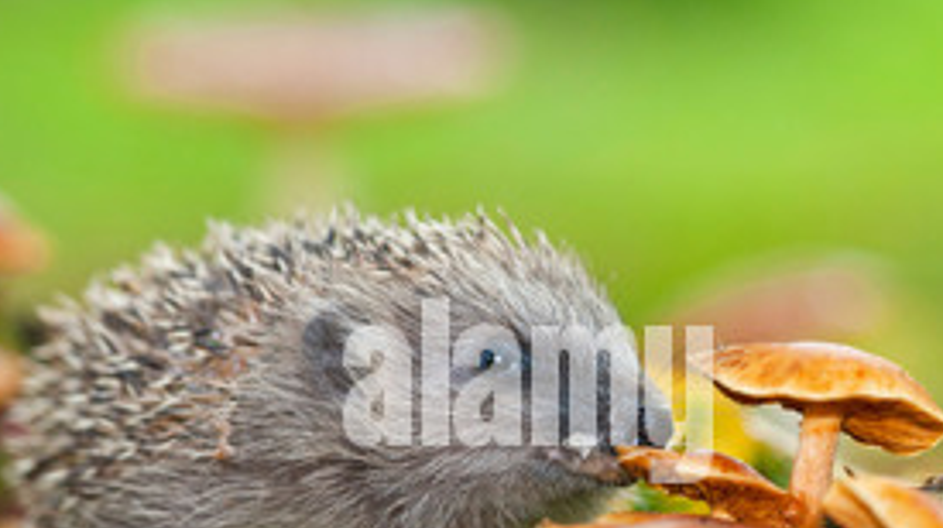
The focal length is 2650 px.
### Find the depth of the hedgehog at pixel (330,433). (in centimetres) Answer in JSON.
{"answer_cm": 68.4}

